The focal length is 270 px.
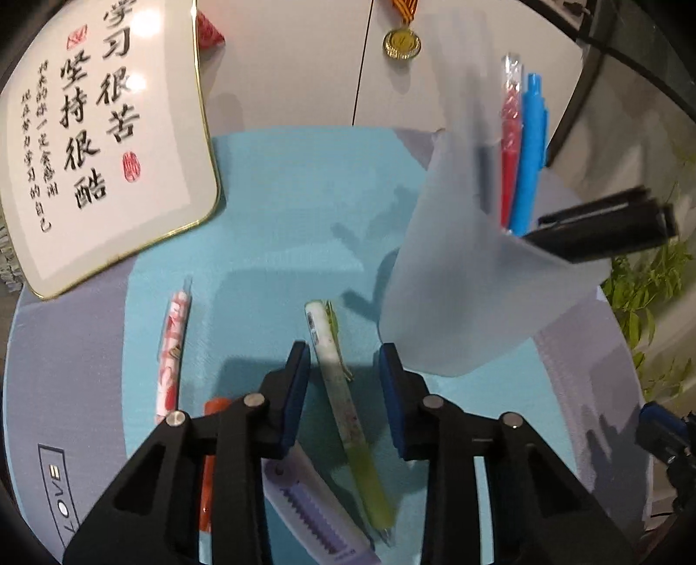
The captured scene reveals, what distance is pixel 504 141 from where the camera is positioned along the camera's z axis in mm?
78

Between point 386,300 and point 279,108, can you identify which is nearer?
point 386,300

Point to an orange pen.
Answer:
(209, 456)

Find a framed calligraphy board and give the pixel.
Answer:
[87, 131]

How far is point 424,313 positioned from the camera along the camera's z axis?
0.094 m

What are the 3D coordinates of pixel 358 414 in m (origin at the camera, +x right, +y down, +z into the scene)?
(0.004, 0.062, 0.114)

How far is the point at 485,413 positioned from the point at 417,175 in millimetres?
207

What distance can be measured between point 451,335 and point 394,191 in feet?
0.501

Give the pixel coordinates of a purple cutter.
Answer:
[313, 517]

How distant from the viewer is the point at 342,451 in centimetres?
10.3

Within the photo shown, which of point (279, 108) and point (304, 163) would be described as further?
point (279, 108)

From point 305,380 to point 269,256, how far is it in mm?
84

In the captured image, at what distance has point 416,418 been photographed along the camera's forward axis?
71mm

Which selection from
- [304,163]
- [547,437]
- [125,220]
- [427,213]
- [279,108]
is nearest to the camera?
[427,213]

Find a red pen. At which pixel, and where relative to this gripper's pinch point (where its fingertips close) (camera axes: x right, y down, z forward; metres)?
(509, 131), offset (0.061, -0.093, -0.055)

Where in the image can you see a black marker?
(605, 230)

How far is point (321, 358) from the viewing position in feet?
0.401

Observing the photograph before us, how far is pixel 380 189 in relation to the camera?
0.210 metres

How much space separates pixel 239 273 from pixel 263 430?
0.102 metres

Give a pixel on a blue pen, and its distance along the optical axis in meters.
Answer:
(531, 144), 0.076 meters

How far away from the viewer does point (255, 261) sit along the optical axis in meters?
0.154

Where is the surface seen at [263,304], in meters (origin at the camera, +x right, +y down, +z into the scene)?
(-0.046, 0.011, 0.140)

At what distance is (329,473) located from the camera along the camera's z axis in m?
0.096
